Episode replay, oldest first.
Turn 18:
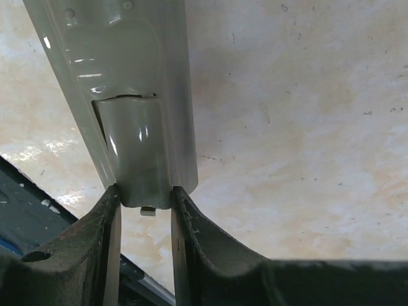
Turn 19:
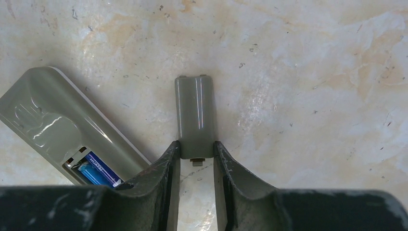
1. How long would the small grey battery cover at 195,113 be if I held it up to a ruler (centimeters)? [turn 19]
Approximately 6.1 cm
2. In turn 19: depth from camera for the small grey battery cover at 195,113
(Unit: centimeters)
Approximately 13.8 cm
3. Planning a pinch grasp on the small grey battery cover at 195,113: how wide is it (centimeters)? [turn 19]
Approximately 2.4 cm
